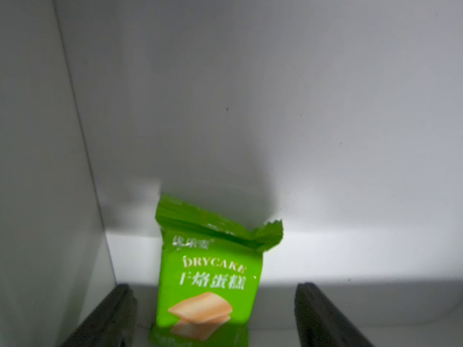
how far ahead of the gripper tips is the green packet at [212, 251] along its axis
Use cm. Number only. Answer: 0.9
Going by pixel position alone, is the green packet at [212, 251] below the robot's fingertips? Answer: no
